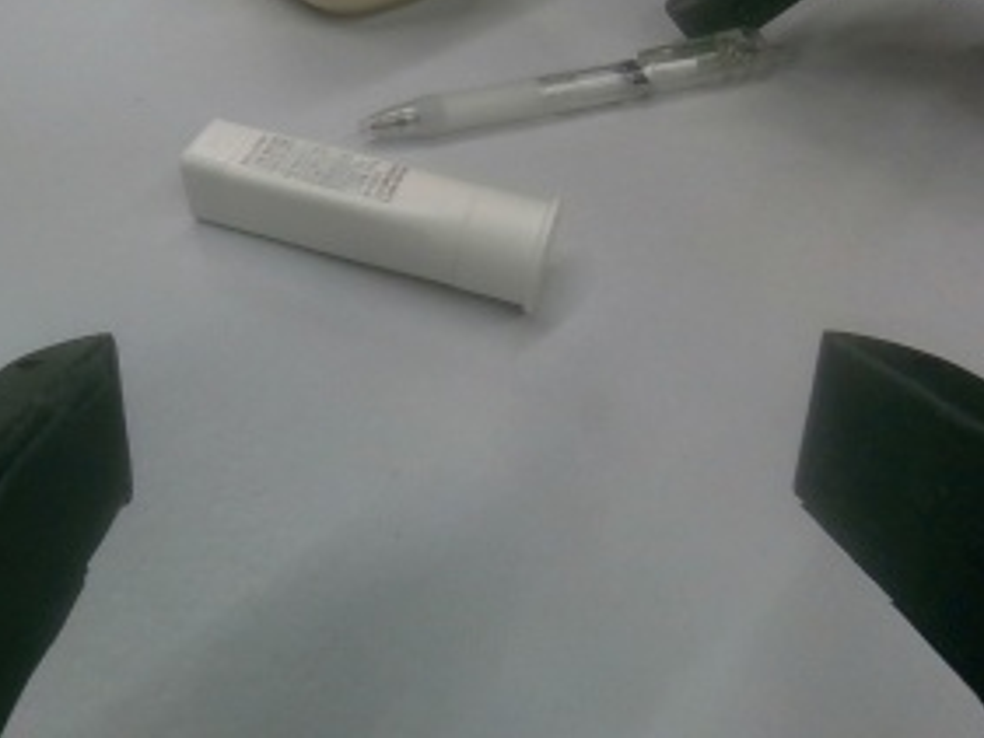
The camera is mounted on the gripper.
To keep the white tube at (299, 190) in the shot while discarding one half, right or left, which half goes?
Answer: right
Which half of a non-mirrored copy of this photo contains the white tube at (299, 190), left or right?
Answer: left
